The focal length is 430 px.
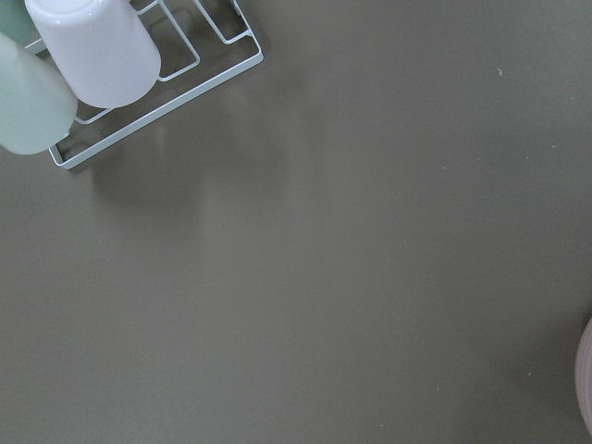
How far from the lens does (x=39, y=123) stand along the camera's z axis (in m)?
0.320

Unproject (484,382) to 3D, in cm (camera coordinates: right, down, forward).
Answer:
(16.2, 13.6, 37.1)

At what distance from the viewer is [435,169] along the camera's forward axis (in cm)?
39.4

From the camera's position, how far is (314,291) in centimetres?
39.1

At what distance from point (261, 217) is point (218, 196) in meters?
0.046

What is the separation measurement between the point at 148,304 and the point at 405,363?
240mm

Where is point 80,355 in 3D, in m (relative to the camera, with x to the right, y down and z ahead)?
(-0.203, 0.123, 0.403)

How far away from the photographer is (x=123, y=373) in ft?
1.304

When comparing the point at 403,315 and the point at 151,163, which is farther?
the point at 151,163

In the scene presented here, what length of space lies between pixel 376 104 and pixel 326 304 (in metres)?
0.192

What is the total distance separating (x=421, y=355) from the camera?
377 mm

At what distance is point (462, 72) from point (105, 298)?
0.397m

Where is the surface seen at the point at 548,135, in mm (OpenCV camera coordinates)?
(228, -81, 389)

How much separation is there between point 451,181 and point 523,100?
10.0cm

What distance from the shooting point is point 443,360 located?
0.375 m

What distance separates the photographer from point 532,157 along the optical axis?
0.389 meters

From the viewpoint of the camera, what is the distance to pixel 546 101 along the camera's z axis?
0.393m

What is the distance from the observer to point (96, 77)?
0.308 metres

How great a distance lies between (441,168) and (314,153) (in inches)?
4.61

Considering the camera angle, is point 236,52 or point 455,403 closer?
point 455,403

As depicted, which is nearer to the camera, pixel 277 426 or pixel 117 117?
pixel 277 426
